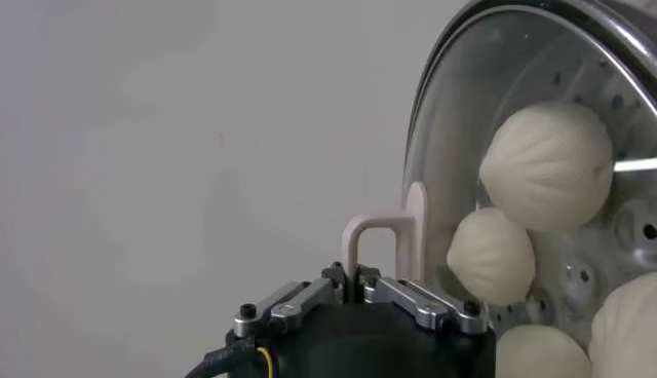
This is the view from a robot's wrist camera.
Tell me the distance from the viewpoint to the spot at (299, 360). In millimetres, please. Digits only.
127
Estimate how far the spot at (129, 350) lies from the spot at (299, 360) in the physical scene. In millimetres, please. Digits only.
513
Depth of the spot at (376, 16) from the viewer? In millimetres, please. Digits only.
529
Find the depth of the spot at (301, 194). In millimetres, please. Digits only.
521
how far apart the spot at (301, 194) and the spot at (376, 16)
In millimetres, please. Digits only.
303
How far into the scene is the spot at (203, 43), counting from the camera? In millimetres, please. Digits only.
522
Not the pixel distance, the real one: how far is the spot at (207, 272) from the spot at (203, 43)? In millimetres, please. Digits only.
354
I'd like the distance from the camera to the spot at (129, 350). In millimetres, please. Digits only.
508
